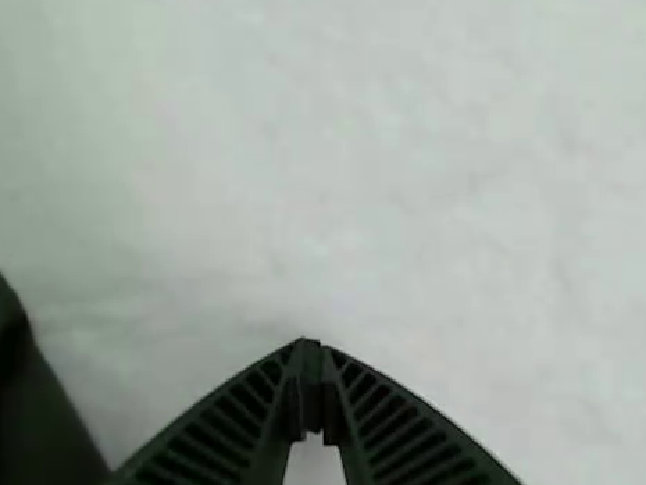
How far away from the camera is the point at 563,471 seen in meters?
0.134

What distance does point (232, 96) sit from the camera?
0.138 metres

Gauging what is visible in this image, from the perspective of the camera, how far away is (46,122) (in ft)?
0.471

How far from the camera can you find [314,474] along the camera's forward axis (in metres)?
0.138

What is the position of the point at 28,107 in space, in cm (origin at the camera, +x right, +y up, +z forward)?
(-6.5, 2.9, 14.4)

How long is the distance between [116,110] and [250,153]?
31 mm

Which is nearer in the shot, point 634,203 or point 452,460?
point 452,460

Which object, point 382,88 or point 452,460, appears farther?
point 382,88

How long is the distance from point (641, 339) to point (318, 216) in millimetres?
74

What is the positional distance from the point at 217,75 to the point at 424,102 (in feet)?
0.146

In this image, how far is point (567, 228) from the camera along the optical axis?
0.130 meters

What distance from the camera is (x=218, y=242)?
0.141m

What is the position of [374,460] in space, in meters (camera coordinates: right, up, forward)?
(0.007, -0.032, 0.089)

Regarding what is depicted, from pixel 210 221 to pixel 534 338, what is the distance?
75 millimetres

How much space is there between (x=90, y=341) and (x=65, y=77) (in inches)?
2.34

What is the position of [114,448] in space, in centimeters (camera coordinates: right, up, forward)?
(-5.0, -4.9, 15.1)

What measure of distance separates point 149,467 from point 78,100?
0.087 m

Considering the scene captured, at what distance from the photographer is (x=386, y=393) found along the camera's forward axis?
108 millimetres

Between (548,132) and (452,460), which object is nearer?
(452,460)

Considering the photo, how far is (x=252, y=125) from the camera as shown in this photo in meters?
0.138

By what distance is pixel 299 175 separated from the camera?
137mm
